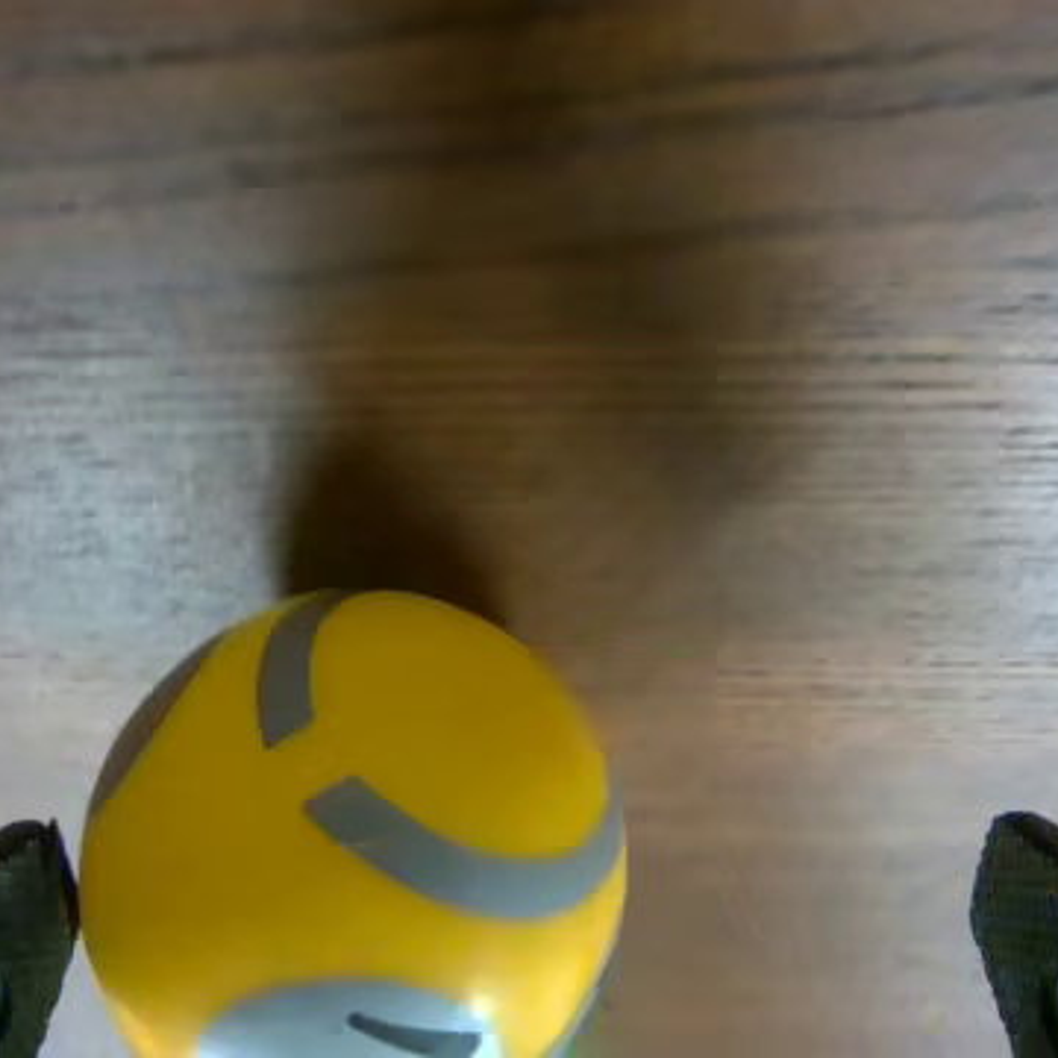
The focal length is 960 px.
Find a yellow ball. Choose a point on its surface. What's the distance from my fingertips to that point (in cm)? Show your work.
Where the fingertips would meet: pixel (522, 869), depth ≈ 9.5 cm
Yellow ball: pixel (357, 868), depth ≈ 8.3 cm
Forward = object depth - fingertip depth = 8.3 - 9.5 = -1.2 cm
Right of the fingertips ≈ -1.4 cm
Down from the fingertips ≈ -0.4 cm
Total distance = √(forward² + right² + down²) = √((-1.2)² + (-1.4)² + (-0.4)²) = 1.9 cm
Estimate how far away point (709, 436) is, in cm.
10.4
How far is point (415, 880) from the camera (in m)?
0.084
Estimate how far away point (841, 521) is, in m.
0.110
